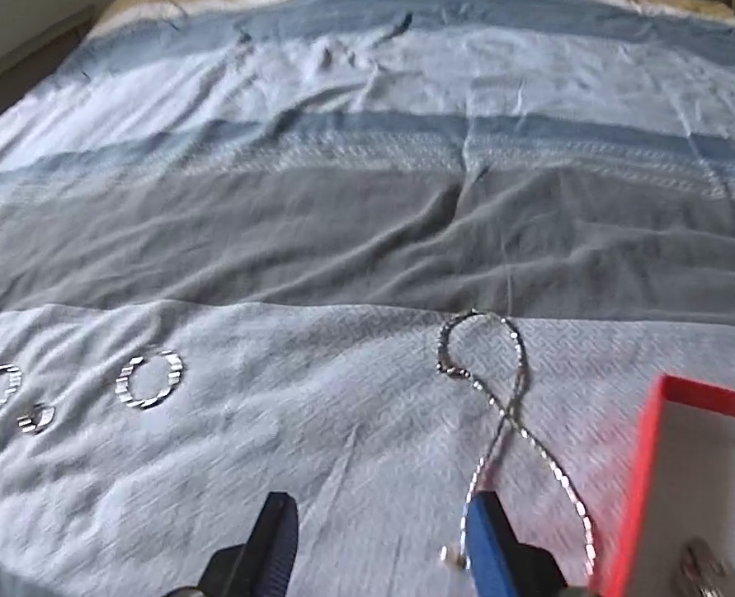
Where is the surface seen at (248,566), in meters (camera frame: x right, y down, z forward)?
(-0.022, 0.048, 0.082)

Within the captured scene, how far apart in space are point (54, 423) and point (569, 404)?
0.277 m

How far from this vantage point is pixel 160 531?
19.5 centimetres

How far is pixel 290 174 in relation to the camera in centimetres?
39.1

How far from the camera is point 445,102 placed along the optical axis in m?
0.467

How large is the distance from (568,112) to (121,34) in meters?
1.076

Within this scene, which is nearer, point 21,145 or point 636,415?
point 636,415

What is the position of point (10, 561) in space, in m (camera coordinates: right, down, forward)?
(-0.188, 0.127, 0.187)

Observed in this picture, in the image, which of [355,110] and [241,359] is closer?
[241,359]

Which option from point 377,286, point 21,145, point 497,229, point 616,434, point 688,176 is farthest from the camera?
point 21,145

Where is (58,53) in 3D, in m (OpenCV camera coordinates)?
(-1.178, -0.996, 1.530)

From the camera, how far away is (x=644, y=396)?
212 millimetres

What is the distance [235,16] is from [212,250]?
84.3 cm

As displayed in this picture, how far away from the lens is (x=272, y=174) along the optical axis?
0.395 m

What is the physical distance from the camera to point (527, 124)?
419mm

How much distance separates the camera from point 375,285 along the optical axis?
0.945ft

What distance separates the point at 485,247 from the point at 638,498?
183mm

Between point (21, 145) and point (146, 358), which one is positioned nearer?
point (146, 358)

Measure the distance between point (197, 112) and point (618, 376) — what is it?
50.2 centimetres

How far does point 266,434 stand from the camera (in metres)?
0.227

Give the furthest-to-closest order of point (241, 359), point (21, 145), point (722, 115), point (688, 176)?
point (21, 145)
point (722, 115)
point (688, 176)
point (241, 359)

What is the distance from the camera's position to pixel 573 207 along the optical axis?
321 millimetres

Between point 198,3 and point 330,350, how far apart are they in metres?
1.164
